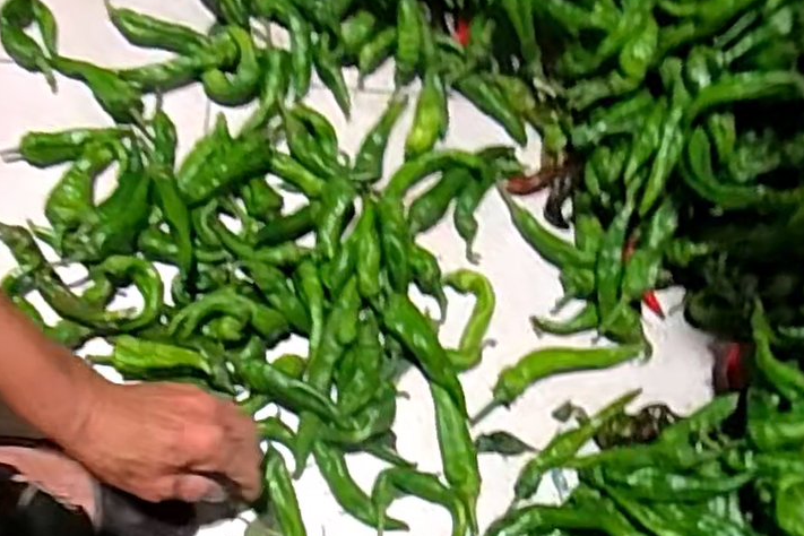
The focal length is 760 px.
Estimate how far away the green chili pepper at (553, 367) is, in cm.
62.4
